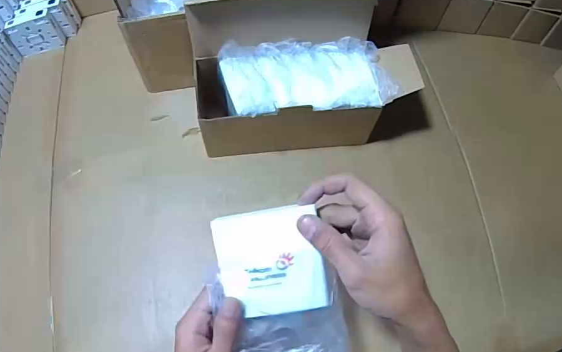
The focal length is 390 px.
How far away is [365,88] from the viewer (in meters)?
0.434

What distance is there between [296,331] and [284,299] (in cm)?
4.1

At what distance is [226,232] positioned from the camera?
312 mm

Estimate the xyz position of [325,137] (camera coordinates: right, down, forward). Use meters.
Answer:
(0.058, -0.050, 0.496)

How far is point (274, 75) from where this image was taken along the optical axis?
44.3 centimetres

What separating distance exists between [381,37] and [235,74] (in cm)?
31.8

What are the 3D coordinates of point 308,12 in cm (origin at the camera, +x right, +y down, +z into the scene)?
(3.6, -19.1, 42.1)

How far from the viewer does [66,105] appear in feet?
1.765

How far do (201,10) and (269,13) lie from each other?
0.076m

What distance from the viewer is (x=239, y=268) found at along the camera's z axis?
30.9cm

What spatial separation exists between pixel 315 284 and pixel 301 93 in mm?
221

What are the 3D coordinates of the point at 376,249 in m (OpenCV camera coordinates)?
(0.073, 0.054, 0.282)

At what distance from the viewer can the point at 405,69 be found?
44.0 cm

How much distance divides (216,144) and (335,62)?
0.584ft

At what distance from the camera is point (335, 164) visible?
1.685 feet

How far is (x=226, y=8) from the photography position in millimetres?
389

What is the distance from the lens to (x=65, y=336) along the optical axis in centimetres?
40.1

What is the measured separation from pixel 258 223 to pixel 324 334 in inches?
4.47
